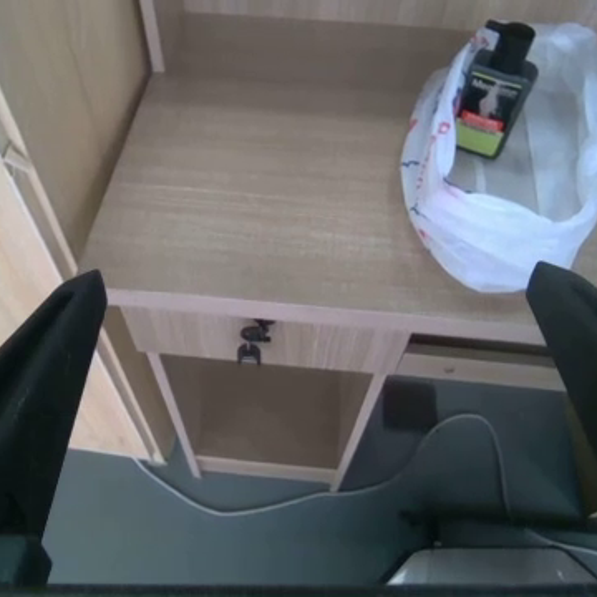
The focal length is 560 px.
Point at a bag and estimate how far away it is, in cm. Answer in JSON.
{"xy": [508, 224], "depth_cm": 44.2}
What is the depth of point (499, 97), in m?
0.547
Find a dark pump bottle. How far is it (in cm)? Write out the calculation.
Pixel: (501, 75)
Edges: (466, 75), (524, 99)
Apparent span = √((524 - 466)² + (99 - 75)²) = 63 px
Actual span ≈ 6.1 cm
Depth = focal length × actual span / apparent span = 560 × 6.1 / 63 = 54.2 cm
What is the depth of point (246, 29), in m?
0.749
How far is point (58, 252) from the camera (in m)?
0.556
